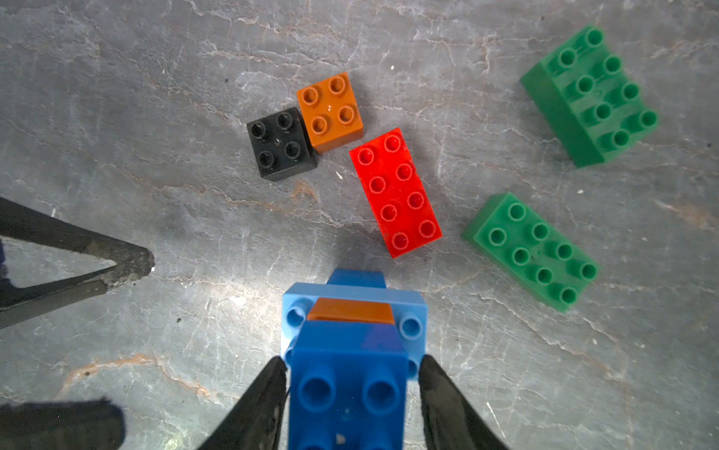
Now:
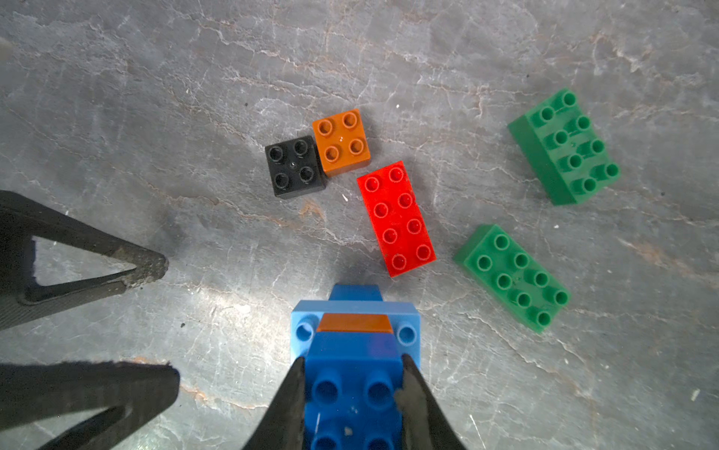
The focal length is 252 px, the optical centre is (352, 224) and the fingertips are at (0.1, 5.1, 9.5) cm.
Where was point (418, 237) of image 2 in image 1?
[421, 213]
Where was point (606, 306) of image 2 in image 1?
[641, 278]
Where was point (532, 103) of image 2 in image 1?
[548, 50]
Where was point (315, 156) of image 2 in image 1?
[302, 130]
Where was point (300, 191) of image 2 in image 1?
[288, 170]
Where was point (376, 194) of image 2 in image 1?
[371, 166]
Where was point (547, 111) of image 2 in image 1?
[568, 55]
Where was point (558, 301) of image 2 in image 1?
[584, 276]
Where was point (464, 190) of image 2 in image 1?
[472, 157]
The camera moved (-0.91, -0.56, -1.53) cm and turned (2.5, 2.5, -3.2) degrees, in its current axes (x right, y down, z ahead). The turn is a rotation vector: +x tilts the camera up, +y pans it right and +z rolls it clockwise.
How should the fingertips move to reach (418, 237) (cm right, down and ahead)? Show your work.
Match in image 1: (421, 213)
Lens distortion: small
Without the rotation = (421, 213) rotated by (-2.5, -2.5, 3.2) degrees = (409, 228)
Shift in x = 409 − 418 = -9 px, too small to triangulate
Estimated depth ≈ 16.1 cm
Right of the camera = (x − centre x) × depth ÷ focal length = (418 − 352) × 16.1 ÷ 252 = 4.2 cm
Down from the camera = (y − centre y) × depth ÷ focal length = (237 − 224) × 16.1 ÷ 252 = 0.8 cm
From the fingertips = (right, down, depth) − fingertips = (4.2, 0.8, 16.1) − (0.1, 5.1, 9.5) = (4.1, -4.3, 6.6) cm
Would the fingertips close on that exact spot? no
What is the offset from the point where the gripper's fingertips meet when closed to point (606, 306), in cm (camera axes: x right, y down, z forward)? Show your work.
Match in image 1: (641, 278)
Lens distortion: small
Without the rotation = (641, 278) rotated by (-2.5, -2.5, 3.2) degrees = (616, 302)
Shift in x = 616 − 606 = 10 px
Pixels from centre = 616 − 352 = 264 px
Depth = (focal length × move right − pixels from centre × move ahead) ÷ shift = (252 × (-0.91) − 264 × (-1.53)) ÷ 10 = (-229.32 − (-403.92)) ÷ 10 = 174.6 ÷ 10 = 17.5 cm
Right of the camera ≈ 17.8 cm
Down from the camera ≈ 5.4 cm
From the fingertips = (right, down, depth) − fingertips = (17.8, 5.4, 17.5) − (0.1, 5.1, 9.5) = (17.7, 0.3, 8.0) cm
Would the fingertips close on that exact spot? no
